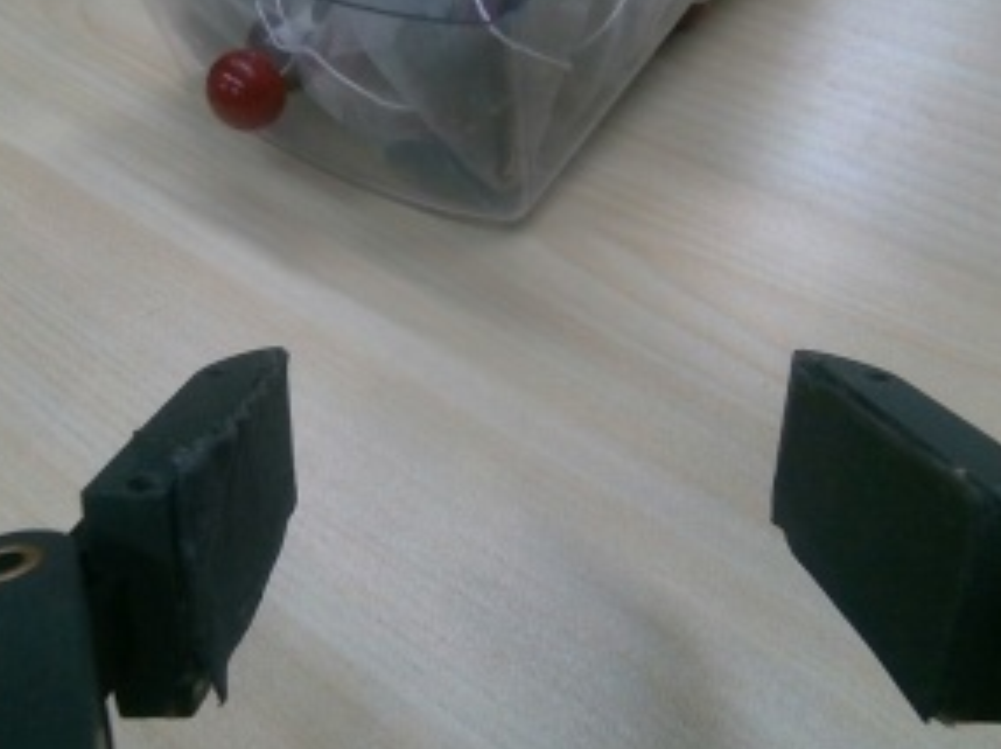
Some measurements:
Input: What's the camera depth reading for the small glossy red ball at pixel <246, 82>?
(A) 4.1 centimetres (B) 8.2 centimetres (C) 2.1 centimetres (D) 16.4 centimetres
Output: D
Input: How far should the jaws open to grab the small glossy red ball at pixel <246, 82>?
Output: 1.6 centimetres
